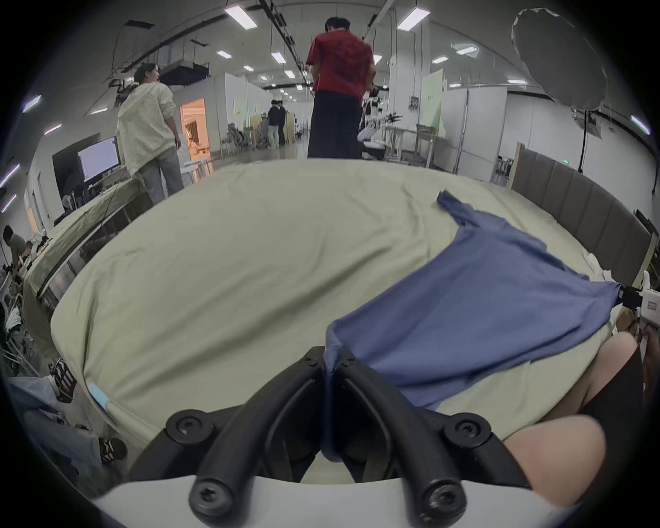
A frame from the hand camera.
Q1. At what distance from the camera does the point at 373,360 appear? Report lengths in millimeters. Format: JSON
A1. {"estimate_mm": 145}

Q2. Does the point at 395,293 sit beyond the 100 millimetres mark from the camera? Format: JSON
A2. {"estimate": true}

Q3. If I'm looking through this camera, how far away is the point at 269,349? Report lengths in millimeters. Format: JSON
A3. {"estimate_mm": 161}

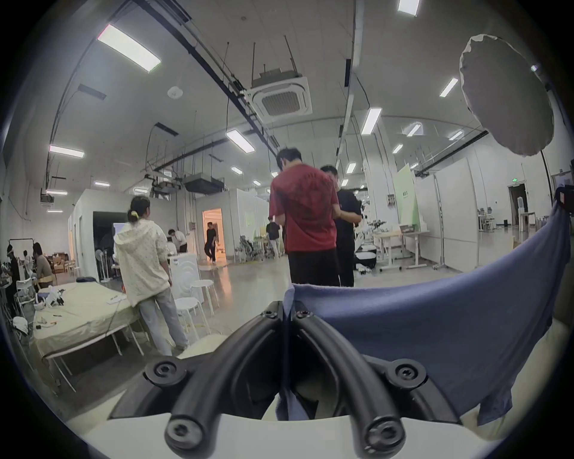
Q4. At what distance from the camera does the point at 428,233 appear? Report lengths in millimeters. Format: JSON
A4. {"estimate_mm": 2785}

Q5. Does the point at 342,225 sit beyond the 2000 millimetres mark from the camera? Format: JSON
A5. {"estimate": false}

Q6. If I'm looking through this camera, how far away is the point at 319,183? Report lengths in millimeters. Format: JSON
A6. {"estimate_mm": 1048}

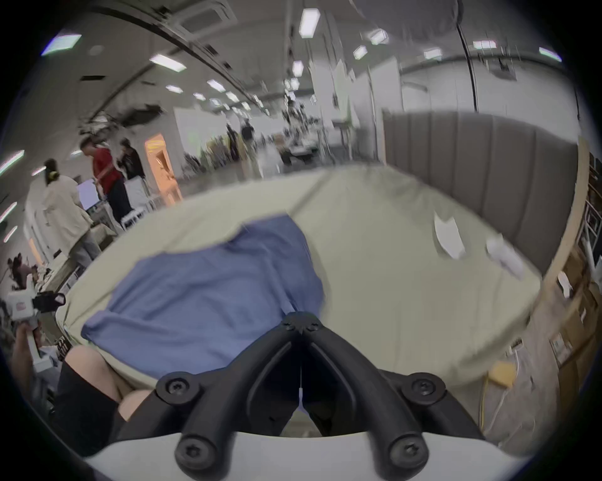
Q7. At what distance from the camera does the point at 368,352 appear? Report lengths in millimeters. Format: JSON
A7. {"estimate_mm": 211}

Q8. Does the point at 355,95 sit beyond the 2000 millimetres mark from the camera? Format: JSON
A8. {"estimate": true}

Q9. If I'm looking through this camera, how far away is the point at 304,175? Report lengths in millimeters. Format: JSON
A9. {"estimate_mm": 1041}

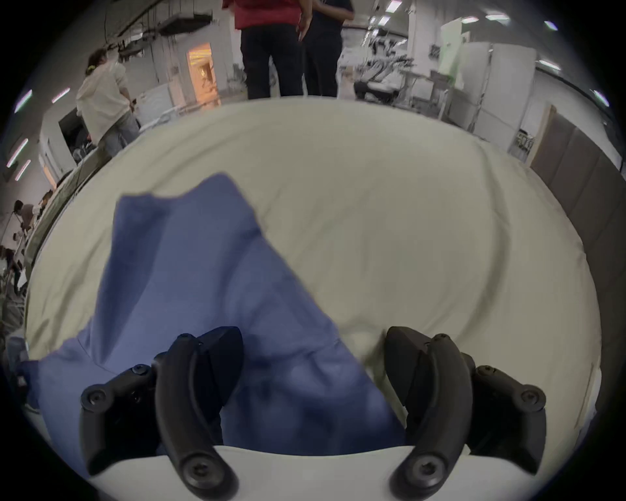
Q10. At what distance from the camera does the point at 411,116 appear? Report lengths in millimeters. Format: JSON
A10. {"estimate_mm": 369}

